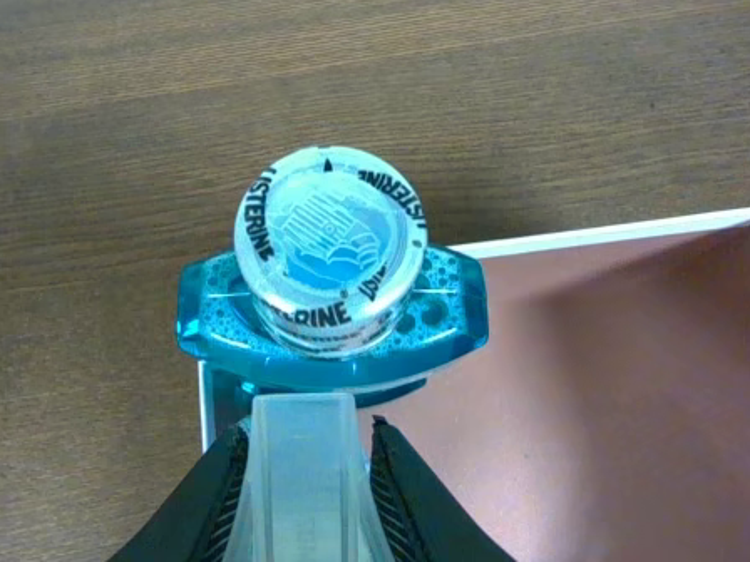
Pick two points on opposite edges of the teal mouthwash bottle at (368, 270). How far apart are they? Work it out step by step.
Physical size ≈ 7.0 cm
Edge pixels: (187, 267), (480, 272)
Apparent size = √((480 - 187)² + (272 - 267)²) = 293 px
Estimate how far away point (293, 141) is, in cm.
29.7
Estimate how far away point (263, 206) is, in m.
0.089
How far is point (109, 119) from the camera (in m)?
0.307
